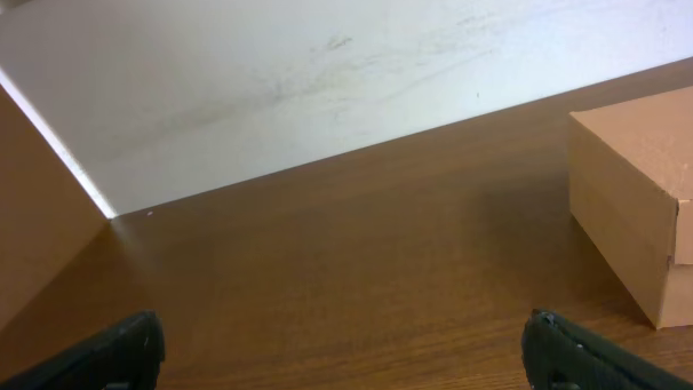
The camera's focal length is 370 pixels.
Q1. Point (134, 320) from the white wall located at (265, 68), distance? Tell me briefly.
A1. The distance is about 54.3 cm.

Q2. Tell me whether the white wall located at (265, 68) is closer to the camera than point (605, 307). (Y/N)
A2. N

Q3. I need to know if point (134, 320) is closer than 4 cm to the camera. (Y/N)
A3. N

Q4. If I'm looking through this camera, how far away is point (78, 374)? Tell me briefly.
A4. Its depth is about 6.6 cm.

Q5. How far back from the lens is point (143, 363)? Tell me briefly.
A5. I'd say 8.6 cm.

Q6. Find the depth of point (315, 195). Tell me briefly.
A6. About 53.8 cm.

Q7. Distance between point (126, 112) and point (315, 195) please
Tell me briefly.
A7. Just about 36.0 cm.

